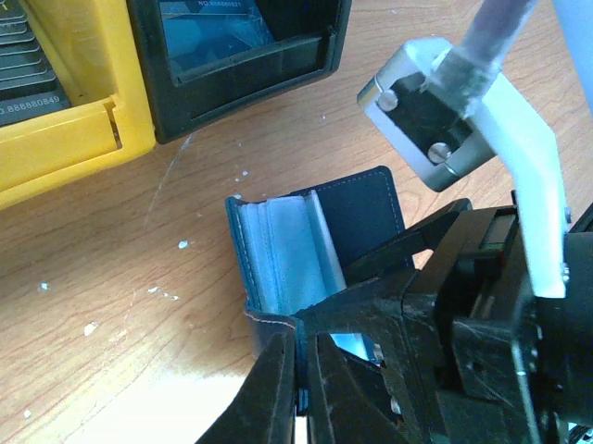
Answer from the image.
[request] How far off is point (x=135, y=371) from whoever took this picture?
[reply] roughly 172 millimeters
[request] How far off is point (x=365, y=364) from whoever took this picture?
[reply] roughly 143 millimeters
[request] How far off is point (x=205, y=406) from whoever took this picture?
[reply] roughly 186 millimeters
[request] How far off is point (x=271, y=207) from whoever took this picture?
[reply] roughly 171 millimeters
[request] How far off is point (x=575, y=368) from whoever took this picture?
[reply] roughly 92 millimeters
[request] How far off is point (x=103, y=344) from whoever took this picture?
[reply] roughly 167 millimeters
